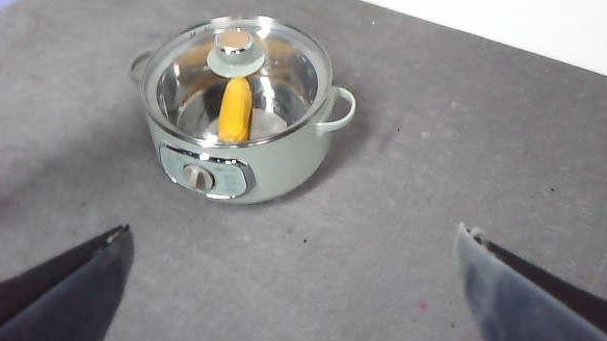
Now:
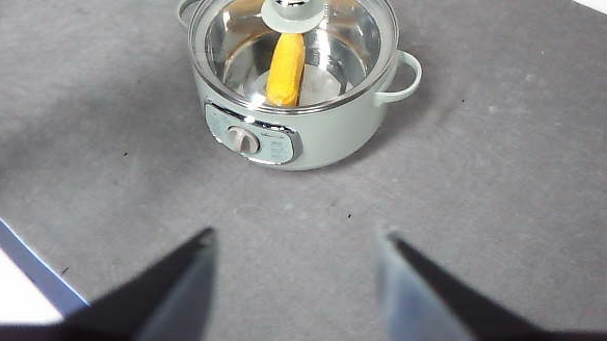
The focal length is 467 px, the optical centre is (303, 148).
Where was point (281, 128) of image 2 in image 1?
[233, 161]
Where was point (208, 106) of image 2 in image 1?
[163, 149]
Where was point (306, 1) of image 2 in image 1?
[246, 48]
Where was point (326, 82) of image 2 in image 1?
[274, 122]
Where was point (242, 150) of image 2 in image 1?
[198, 187]
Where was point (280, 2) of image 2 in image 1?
[223, 51]
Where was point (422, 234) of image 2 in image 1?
[373, 250]
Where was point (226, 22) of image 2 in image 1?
[176, 75]
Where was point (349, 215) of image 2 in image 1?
[305, 240]
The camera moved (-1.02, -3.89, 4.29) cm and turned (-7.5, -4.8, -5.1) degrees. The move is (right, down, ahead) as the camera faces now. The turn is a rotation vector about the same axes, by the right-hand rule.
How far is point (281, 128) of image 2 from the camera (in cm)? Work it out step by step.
Match in image 1: (233, 161)
Lens distortion: small
Corrected for the turn = (233, 161) rotated by (7.5, 4.8, 5.1) degrees = (274, 95)
Disparity in y = 95 - 128 = -33 px
Pixels from centre = 95 - 148 = -53 px
Depth = (focal length * move down - pixels from centre * move ahead) / disparity = (467 * (-3.89) - (-53) * 4.29) / (-33) = (-1816.63 - (-227.37)) / (-33) = -1589.26 / (-33) = 48.2 cm
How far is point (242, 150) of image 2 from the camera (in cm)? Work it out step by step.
Match in image 1: (198, 187)
Lens distortion: small
Corrected for the turn = (198, 187) rotated by (7.5, 4.8, 5.1) degrees = (238, 118)
Disparity in y = 118 - 150 = -32 px
Pixels from centre = 118 - 148 = -30 px
Depth = (focal length * move down - pixels from centre * move ahead) / disparity = (467 * (-3.89) - (-30) * 4.29) / (-32) = (-1816.63 - (-128.7)) / (-32) = -1687.93 / (-32) = 52.7 cm
